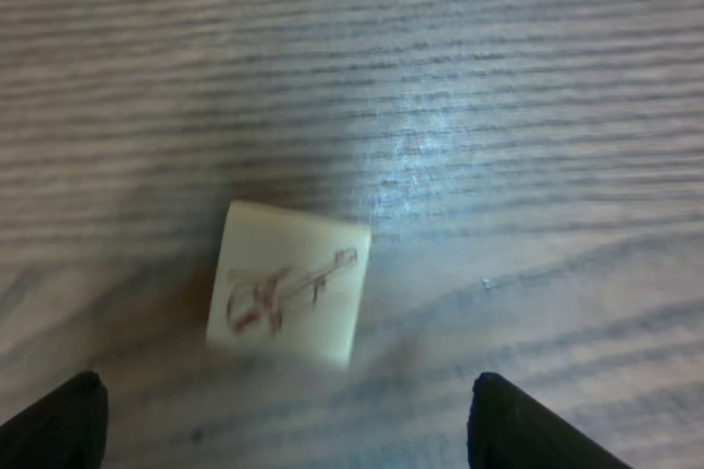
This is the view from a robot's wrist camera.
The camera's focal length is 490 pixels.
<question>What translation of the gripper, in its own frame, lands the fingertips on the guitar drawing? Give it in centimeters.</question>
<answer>right by 0.2, then up by 1.4, then forward by 1.3</answer>
